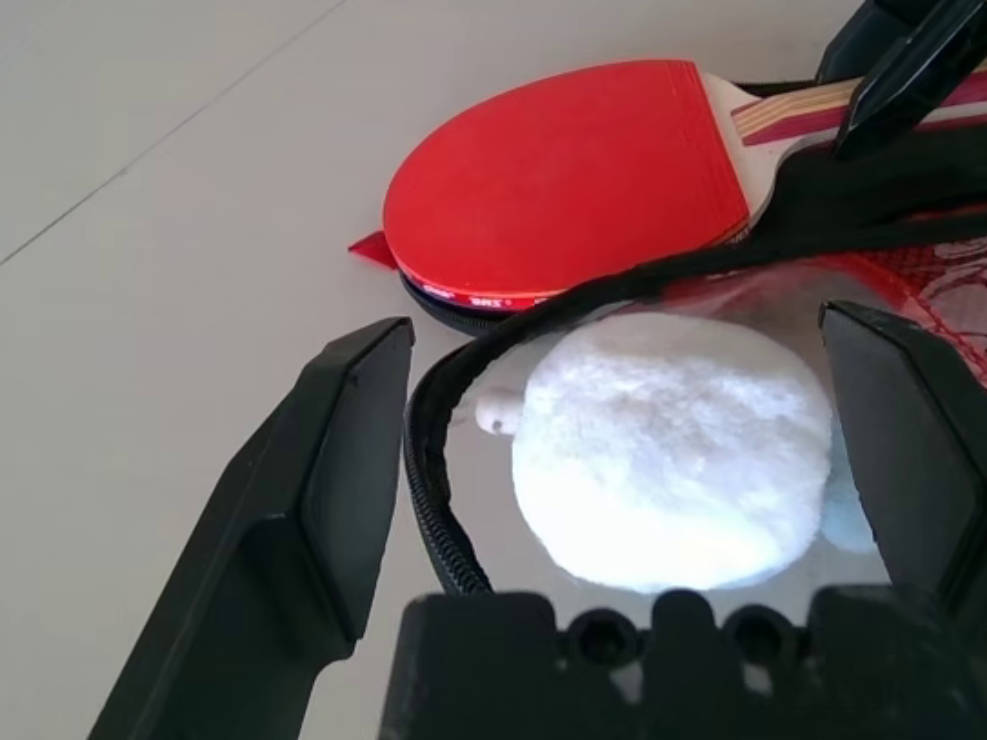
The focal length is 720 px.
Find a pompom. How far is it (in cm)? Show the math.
Pixel: (673, 450)
Edge pixels: (635, 313), (712, 589)
Apparent span = √((712 - 635)² + (589 - 313)²) = 287 px
True span ≈ 7.6 cm
Depth = focal length · true span / apparent span = 720 · 7.6 / 287 = 19.1 cm
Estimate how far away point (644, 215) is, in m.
0.278
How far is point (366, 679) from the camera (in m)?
0.204
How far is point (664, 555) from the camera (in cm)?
18.5
